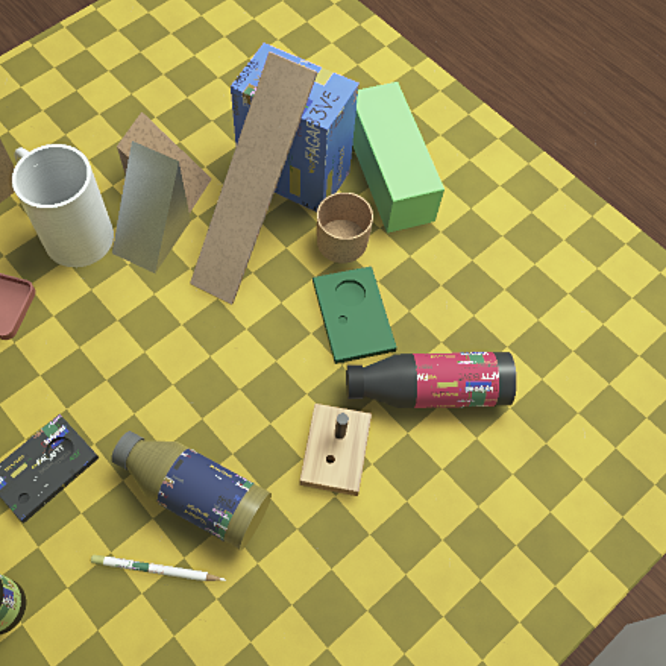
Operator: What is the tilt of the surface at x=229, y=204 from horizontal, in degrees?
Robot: 45 deg
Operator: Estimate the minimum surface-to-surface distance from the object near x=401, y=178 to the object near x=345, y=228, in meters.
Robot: 0.02 m
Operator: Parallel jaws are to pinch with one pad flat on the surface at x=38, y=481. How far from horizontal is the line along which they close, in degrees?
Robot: 90 deg
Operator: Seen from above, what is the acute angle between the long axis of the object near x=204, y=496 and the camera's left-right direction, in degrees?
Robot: 28 deg
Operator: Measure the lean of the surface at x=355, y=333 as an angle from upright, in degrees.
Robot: 90 deg
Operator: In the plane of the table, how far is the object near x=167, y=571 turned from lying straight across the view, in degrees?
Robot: 7 deg
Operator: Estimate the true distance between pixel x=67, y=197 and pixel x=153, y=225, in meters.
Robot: 0.10 m
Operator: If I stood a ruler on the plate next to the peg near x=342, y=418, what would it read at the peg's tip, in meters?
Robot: 0.04 m
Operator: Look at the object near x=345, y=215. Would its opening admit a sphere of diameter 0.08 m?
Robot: no
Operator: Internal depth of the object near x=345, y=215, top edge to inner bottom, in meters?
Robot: 0.04 m
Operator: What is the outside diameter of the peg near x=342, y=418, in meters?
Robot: 0.01 m
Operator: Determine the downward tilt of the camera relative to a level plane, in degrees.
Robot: 64 deg
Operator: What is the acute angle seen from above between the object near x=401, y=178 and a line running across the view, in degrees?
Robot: 73 deg
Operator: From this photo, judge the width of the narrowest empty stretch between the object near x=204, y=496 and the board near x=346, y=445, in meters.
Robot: 0.03 m
